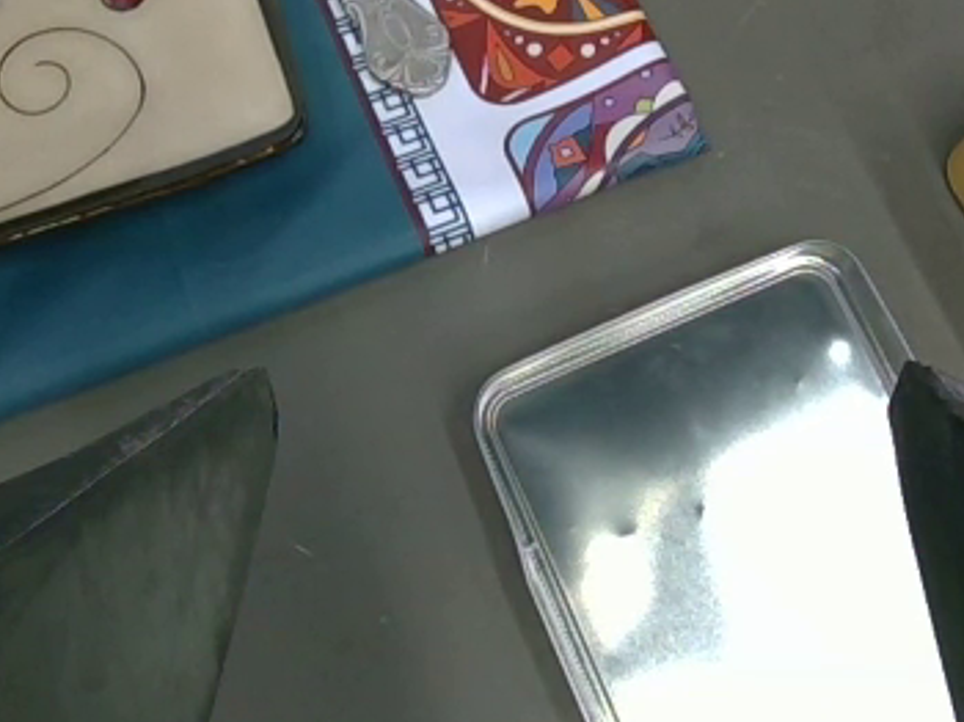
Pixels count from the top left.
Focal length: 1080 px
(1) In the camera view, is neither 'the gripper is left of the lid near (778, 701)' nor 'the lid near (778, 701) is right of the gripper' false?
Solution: Yes.
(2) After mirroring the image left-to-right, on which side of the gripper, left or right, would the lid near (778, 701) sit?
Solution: Left.
